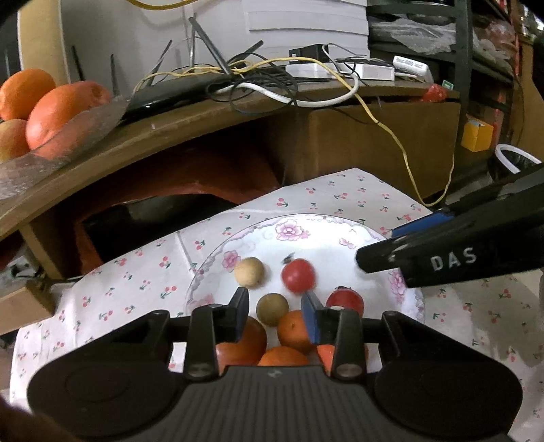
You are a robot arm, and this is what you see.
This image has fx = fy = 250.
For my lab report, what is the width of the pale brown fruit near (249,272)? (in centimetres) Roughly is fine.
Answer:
About 3 cm.
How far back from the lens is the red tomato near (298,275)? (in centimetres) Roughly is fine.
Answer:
It's about 20 cm away.
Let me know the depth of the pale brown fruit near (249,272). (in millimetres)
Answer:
That's 211 mm.
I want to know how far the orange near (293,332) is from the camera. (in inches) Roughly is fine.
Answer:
Around 6 in.
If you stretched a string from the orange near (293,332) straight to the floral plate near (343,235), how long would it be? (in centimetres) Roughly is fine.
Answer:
Somewhere around 11 cm.
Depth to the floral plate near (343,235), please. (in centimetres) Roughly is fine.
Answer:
About 23 cm.
